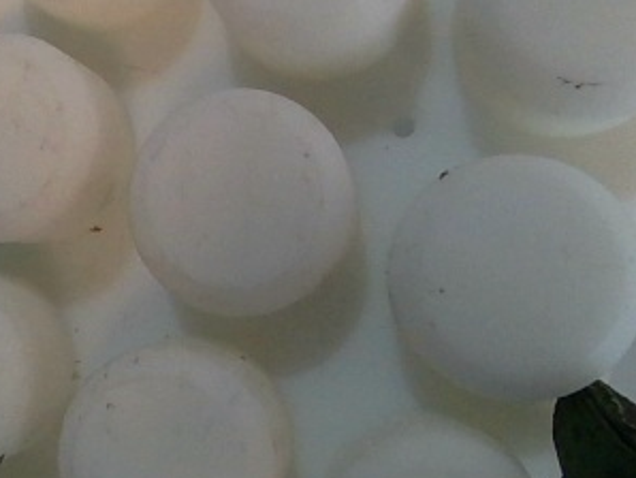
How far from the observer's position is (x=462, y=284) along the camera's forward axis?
0.305ft

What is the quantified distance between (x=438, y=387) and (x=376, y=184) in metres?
0.027

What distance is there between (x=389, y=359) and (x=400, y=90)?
0.113 feet

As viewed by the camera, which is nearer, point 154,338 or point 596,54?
point 596,54

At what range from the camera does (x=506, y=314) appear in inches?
3.62

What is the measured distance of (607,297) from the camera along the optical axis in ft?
0.299

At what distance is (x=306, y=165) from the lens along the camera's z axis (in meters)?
0.095

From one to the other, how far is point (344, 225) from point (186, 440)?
1.17 inches

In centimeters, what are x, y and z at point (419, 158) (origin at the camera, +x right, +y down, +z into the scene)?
(1.3, -1.0, 11.2)

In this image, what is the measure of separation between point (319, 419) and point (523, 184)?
4.0 centimetres

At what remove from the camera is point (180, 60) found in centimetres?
11.6

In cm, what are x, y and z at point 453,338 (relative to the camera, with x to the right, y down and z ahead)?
(1.4, 1.0, 9.3)

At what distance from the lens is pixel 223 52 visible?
11.6 cm

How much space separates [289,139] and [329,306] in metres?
0.026

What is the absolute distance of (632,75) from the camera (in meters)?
0.094

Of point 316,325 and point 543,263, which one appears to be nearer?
point 543,263

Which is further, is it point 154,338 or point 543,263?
point 154,338

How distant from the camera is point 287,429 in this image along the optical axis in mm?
105

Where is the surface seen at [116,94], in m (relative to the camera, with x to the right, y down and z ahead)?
(-0.028, -0.020, 0.116)

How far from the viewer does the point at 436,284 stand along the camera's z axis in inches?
3.68

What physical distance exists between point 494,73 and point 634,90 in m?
0.015
